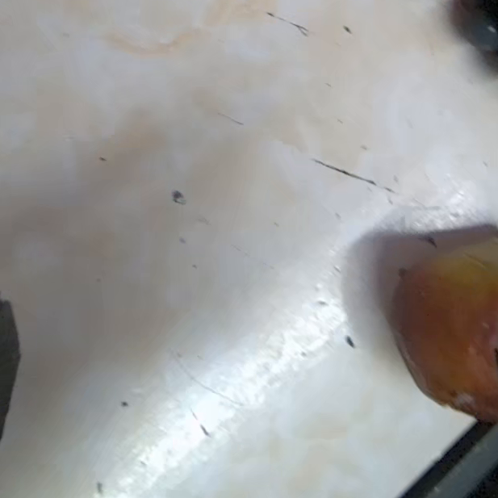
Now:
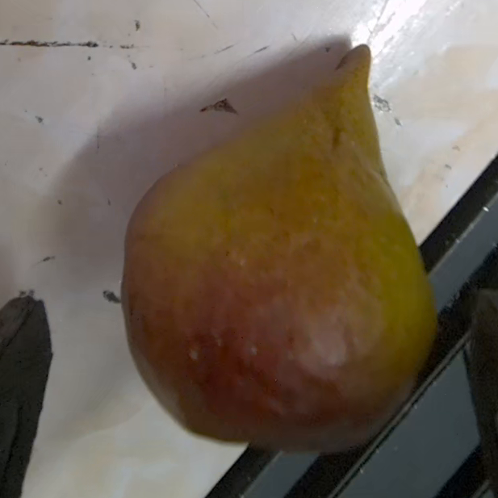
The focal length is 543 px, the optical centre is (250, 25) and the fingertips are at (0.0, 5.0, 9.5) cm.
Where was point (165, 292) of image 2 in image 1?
[458, 304]
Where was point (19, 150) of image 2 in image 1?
[323, 229]
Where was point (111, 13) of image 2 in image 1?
[385, 168]
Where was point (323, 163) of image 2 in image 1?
out of view
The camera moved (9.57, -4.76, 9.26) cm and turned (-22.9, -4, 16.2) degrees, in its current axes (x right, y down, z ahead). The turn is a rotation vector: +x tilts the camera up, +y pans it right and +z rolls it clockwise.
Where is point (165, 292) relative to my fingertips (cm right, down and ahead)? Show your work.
In image 1: (458, 304)
Lens distortion: small
Without the rotation = (458, 304) rotated by (22.9, 4, -16.2) degrees = (518, 5)
Shift in x = 518 - 165 = 353 px
Pixels from centre = 518 - 250 = 268 px
Depth = (focal length · move right - pixels from centre · move ahead) / shift = (543 · 9.57 - 268 · 9.26) / 353 = (5196.51 - 2481.68) / 353 = 2714.83 / 353 = 7.7 cm
Right of the camera ≈ -1.2 cm
Down from the camera ≈ 3.6 cm
From the fingertips = (right, down, depth) - fingertips = (-1.2, 3.6, 7.7) - (0.0, 5.0, 9.5) = (-1.2, -1.4, -1.8) cm
Is that point where the fingertips would close? no
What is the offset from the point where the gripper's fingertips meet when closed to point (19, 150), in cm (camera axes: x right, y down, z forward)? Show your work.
In image 1: (323, 229)
Lens distortion: small
Without the rotation = (323, 229) rotated by (22.9, 4, -16.2) degrees = (379, -25)
Shift in x = 379 - 19 = 360 px
Pixels from centre = 379 - 250 = 129 px
Depth = (focal length · move right - pixels from centre · move ahead) / shift = (543 · 9.57 - 129 · 9.26) / 360 = (5196.51 - 1194.54) / 360 = 4001.97 / 360 = 11.1 cm
Right of the camera ≈ -4.7 cm
Down from the camera ≈ 2.4 cm
From the fingertips = (right, down, depth) - fingertips = (-4.7, 2.4, 11.1) - (0.0, 5.0, 9.5) = (-4.7, -2.6, 1.6) cm
Is that point where the fingertips would close? no
